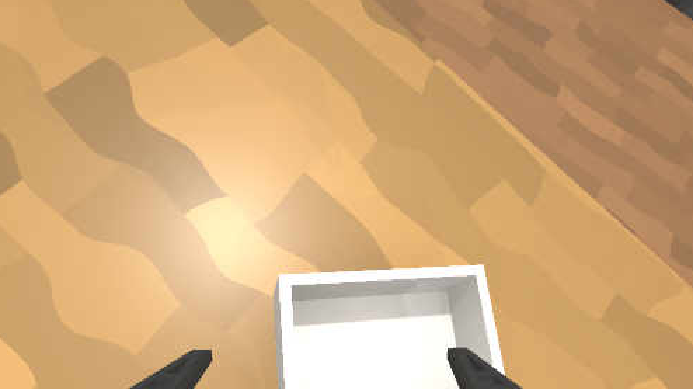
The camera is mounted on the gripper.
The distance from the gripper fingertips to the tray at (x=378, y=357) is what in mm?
83 millimeters.
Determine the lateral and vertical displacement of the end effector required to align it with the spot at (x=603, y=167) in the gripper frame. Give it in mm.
183 millimeters to the right, 57 millimeters up.
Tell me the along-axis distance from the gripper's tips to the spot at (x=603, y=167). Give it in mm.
173 millimeters.
